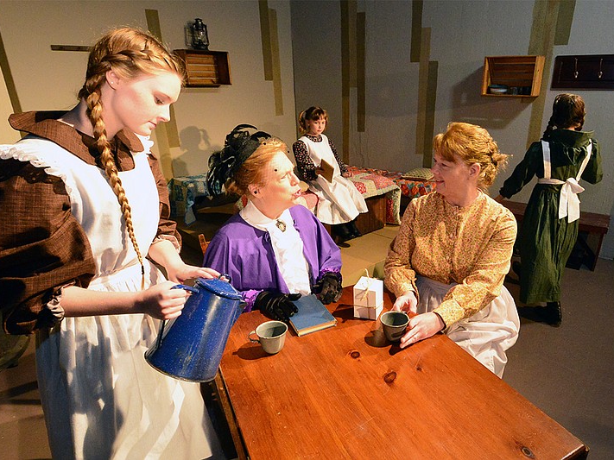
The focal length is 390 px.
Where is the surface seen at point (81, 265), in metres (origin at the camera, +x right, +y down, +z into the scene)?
(-0.53, 0.08, 0.90)

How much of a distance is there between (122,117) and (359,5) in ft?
14.8

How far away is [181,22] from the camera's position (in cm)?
418

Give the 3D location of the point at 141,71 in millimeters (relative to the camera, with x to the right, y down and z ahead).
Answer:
(-401, -384, 922)

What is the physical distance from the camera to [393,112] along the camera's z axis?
4.66 meters

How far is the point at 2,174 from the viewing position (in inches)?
32.5

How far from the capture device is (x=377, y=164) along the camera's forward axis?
16.4 feet

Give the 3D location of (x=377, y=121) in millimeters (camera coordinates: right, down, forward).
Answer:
(875, -1351, 4840)

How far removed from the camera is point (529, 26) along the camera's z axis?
3.54m

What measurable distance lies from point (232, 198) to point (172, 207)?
0.67 metres

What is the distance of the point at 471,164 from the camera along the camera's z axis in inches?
59.1

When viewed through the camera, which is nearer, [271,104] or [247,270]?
[247,270]

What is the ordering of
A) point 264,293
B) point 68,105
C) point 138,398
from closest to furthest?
point 138,398 < point 264,293 < point 68,105

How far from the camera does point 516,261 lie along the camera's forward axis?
146 inches

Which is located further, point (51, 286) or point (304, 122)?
point (304, 122)

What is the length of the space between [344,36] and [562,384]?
4.34 meters

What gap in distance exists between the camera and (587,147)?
2.64 metres

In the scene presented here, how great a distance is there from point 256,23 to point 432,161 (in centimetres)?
274

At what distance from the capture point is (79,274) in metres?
0.91

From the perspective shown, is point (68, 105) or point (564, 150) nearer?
point (564, 150)

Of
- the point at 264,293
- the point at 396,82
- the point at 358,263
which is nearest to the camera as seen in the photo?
the point at 264,293

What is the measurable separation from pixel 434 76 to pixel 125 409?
168 inches

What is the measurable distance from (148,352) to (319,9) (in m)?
5.09
